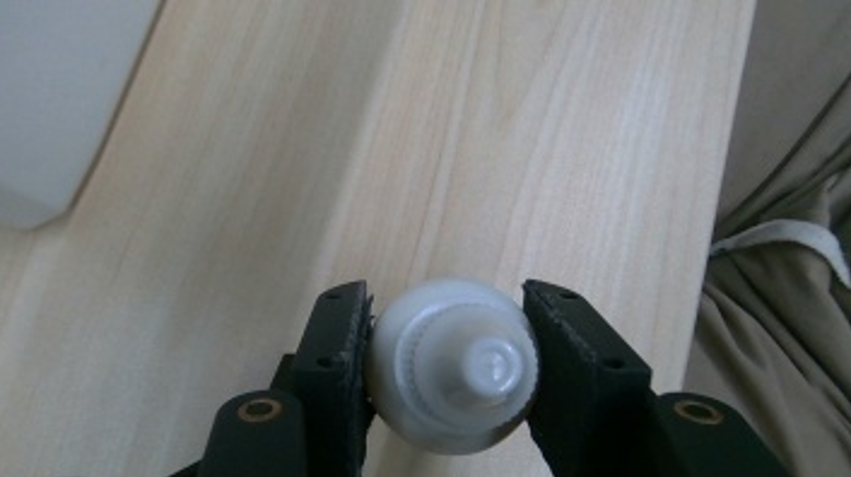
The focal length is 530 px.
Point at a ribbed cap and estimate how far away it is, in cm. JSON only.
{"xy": [452, 381], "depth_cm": 7.7}
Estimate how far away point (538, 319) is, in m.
0.10
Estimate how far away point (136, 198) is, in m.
0.15
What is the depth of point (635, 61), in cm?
16.4
